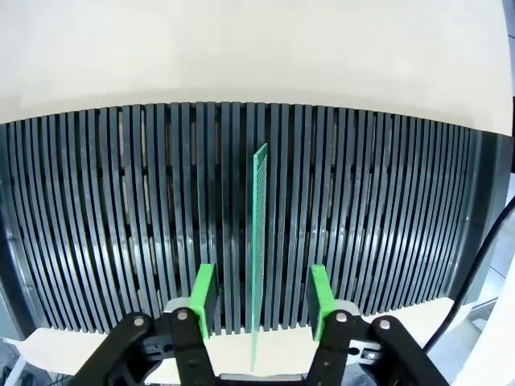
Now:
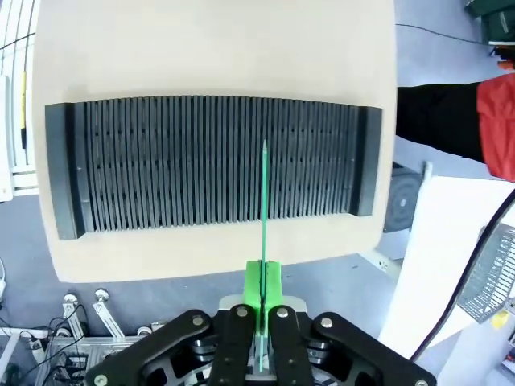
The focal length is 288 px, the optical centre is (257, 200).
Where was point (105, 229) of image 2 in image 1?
[64, 327]
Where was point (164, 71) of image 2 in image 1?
[141, 56]
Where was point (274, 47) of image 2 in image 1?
[350, 14]
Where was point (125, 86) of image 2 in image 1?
[74, 89]
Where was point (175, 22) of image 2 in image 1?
out of view
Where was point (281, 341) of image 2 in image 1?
on the gripper
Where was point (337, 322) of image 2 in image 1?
on the gripper
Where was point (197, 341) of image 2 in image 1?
on the gripper
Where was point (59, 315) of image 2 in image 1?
hidden
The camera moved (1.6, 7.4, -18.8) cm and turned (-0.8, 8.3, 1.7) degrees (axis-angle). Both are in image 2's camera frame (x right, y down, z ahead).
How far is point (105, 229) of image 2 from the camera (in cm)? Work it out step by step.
In image 1: (64, 327)
Lens distortion: too large to triangulate
Depth: about 36.3 cm
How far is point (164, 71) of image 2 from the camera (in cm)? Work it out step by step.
In image 1: (141, 56)
Lens distortion: too large to triangulate
Depth: about 34.8 cm
